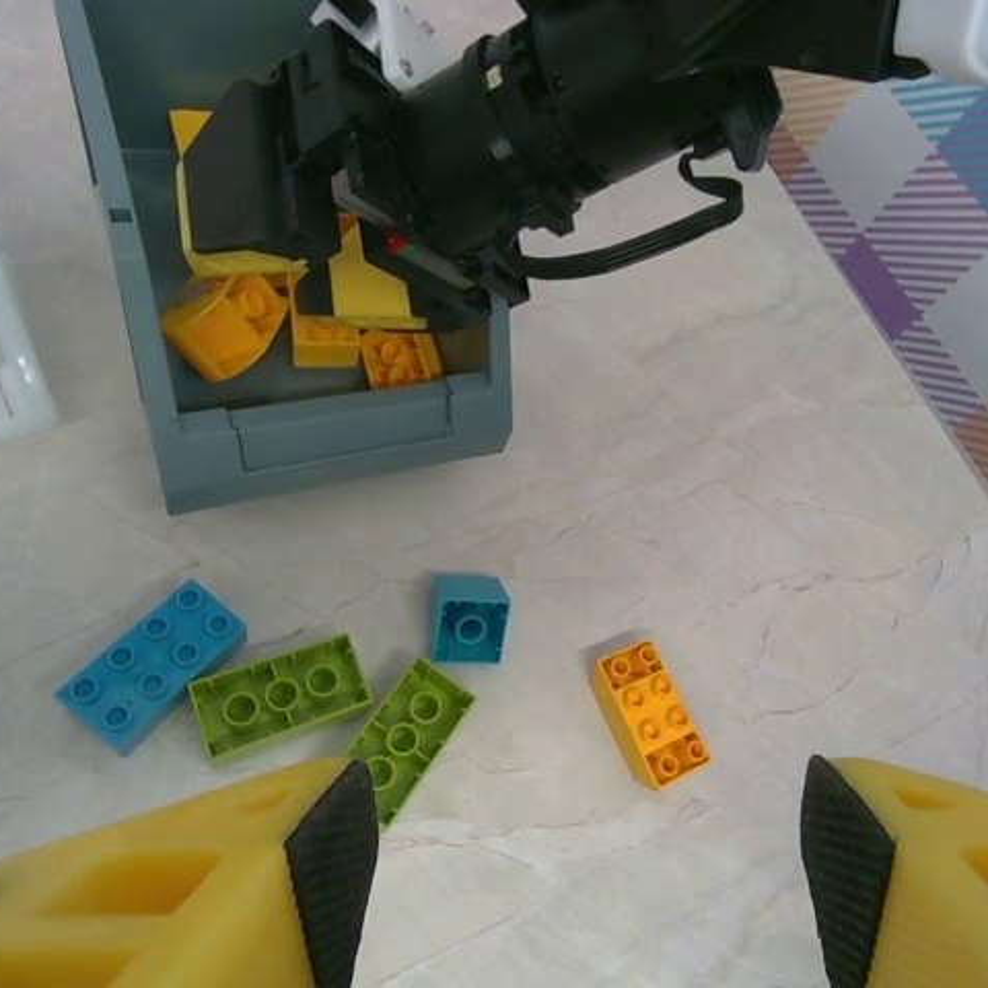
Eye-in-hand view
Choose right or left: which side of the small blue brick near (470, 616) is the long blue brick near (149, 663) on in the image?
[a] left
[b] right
[a]
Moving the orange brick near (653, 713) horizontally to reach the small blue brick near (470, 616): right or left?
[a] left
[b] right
[a]
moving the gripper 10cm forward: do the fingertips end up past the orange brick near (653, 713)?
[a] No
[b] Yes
[a]
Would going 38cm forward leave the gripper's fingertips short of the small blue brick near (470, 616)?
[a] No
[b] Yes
[a]
